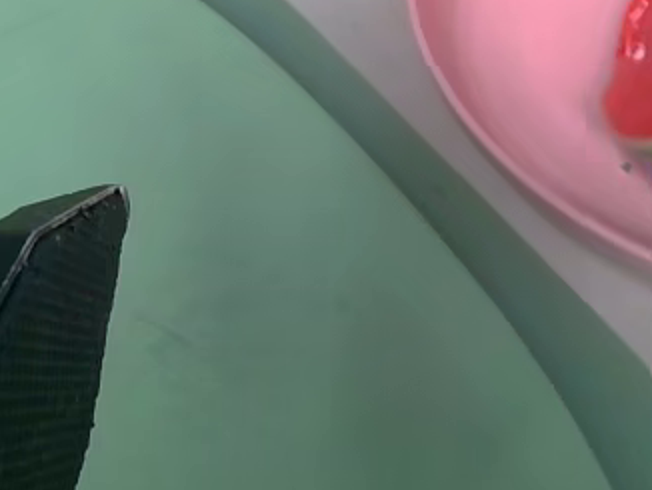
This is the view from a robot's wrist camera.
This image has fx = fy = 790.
Q: How far is the surface at [373, 217] located from the surface at [371, 227]? I need it in centimetres. Reply in plain English.
A: I get 0.3 centimetres.
Q: Of the two, the surface at [597, 473] and the surface at [371, 227], which is closest to the camera? Reply in plain English.
A: The surface at [597, 473] sits closer.
Q: Quick one: depth of the surface at [235, 1]? I need it in centimetres. Reply in plain English.
A: Its depth is about 24.7 centimetres.
Q: How much distance separates the camera from the surface at [295, 405]? I need it in centimetres. Reply in plain English.
A: Approximately 18.0 centimetres.
Q: Let me know the depth of the surface at [283, 169]. I need it in centimetres. Reply in plain English.
A: The camera is 21.3 centimetres from the surface at [283, 169].
Q: How much more remote from the camera is the surface at [373, 217] than the surface at [607, 485]? I need it in centimetres. Reply in plain English.
A: Roughly 3.4 centimetres farther from the camera.
